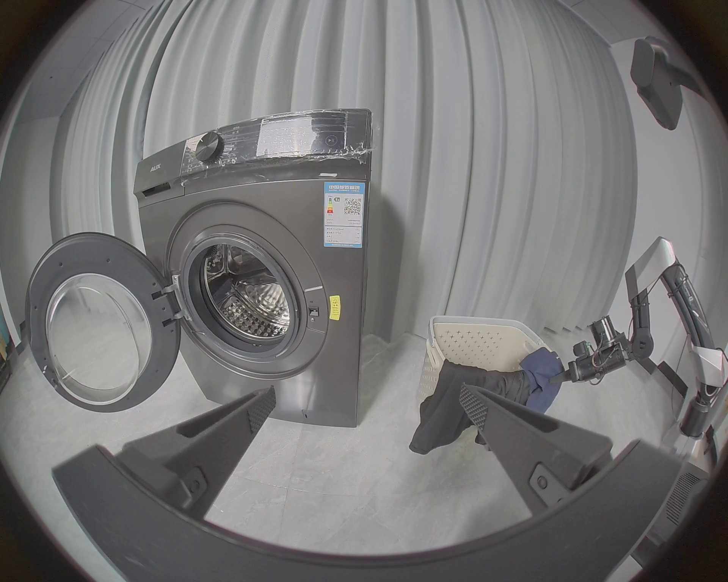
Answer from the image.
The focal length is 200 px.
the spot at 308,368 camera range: 46.1 centimeters
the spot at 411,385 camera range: 77.5 centimeters
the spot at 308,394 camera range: 50.3 centimeters
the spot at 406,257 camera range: 87.1 centimeters
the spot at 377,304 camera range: 103.0 centimeters
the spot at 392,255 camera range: 88.3 centimeters
